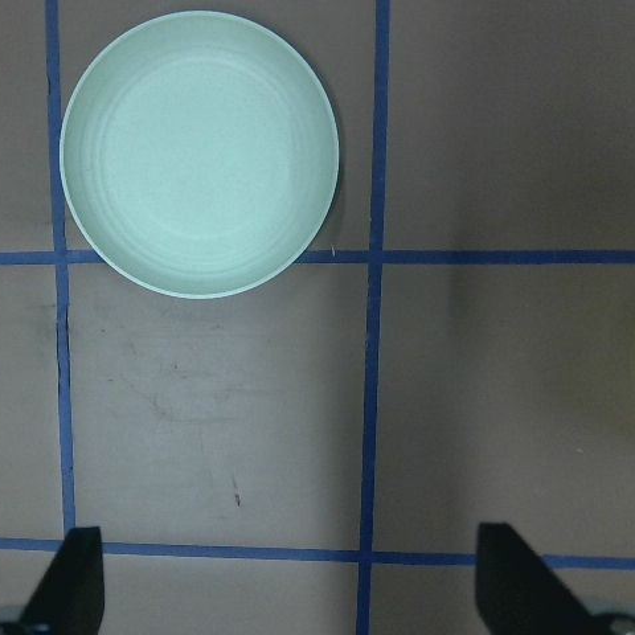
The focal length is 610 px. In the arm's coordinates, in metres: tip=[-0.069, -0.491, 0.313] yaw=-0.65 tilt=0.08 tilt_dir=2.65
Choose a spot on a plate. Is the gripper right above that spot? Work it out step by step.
Plate: at (200, 146)
Spot straight below the gripper: (284, 345)
Offset right in the image ≈ -0.061 m
Offset up in the image ≈ 0.152 m
Image right, in the arm's axes = (cos(yaw), sin(yaw)) = (cos(-0.65), sin(-0.65)) = (0.796, -0.605)
Image up, in the arm's axes = (-sin(yaw), cos(yaw)) = (0.605, 0.796)
Move = offset right * image right + offset up * image up = -0.061 * (0.796, -0.605) + 0.152 * (0.605, 0.796) = (0.043, 0.158) m
New position = tip + move = (-0.069, -0.491) + (0.043, 0.158) = (-0.026, -0.333) m
Distance to move = sqrt(0.043^2 + 0.158^2) = 0.164 m
Lined up (within 0.02 m)? 0.164 >= 0.02, so no
